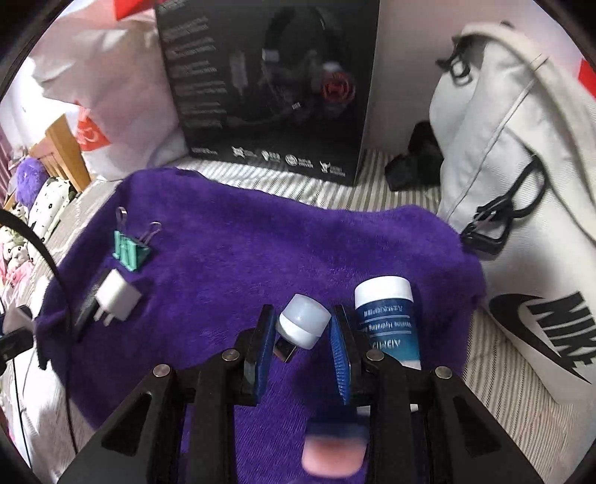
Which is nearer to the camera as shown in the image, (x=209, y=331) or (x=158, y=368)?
(x=158, y=368)

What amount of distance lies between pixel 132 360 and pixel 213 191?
148mm

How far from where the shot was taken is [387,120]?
0.227 metres

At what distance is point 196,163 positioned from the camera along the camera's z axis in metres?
0.252

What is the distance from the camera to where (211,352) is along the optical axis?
0.130 m

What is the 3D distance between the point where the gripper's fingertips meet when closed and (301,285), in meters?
0.030

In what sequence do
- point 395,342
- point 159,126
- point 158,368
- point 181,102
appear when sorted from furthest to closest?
point 159,126 > point 181,102 > point 395,342 > point 158,368

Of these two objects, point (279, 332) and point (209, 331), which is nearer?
point (279, 332)

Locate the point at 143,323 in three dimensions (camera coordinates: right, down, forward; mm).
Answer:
(-121, 53, 138)

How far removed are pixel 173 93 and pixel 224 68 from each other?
7.9cm

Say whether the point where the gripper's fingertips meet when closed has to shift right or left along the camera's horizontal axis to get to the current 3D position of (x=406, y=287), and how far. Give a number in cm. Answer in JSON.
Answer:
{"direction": "right", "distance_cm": 5.8}

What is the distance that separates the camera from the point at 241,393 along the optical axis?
0.065m

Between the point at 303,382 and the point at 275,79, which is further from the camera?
the point at 275,79

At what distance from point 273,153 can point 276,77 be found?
0.265ft

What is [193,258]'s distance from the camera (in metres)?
0.169

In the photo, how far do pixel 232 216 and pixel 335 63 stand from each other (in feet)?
0.470

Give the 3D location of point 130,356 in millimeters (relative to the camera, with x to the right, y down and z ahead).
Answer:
(-129, 77, 123)

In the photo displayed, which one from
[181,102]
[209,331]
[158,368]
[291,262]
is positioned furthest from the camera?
[181,102]

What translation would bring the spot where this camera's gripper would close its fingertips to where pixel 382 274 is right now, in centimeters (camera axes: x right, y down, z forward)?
(5.2, -2.3, 1.8)

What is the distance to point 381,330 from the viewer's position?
10.6 centimetres

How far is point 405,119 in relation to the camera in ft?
0.708

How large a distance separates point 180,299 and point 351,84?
0.205 m

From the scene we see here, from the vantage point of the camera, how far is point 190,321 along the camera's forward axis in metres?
0.141

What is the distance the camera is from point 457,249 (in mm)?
123

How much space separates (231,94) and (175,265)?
0.531ft

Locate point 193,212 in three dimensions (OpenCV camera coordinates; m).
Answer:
(-0.096, -0.036, 0.183)

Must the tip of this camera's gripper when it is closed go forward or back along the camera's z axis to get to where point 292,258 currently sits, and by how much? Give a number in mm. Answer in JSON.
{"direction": "forward", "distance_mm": 35}
